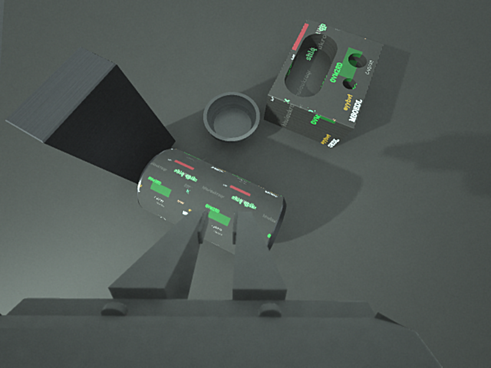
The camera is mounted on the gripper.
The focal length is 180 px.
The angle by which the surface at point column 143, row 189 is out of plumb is 60°.
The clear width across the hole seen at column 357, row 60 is 2 cm.
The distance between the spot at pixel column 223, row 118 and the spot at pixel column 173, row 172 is 11 cm.
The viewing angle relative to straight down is 15°.
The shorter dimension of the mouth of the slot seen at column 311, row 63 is 4 cm.
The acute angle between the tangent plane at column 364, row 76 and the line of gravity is 90°.
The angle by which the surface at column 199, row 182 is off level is 14°.
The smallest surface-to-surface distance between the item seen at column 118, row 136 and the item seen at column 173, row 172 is 3 cm.
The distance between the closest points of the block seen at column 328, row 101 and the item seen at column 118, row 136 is 12 cm.
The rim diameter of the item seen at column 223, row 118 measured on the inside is 6 cm.
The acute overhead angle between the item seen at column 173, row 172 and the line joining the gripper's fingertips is 24°.
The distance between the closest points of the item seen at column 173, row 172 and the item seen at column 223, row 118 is 4 cm.
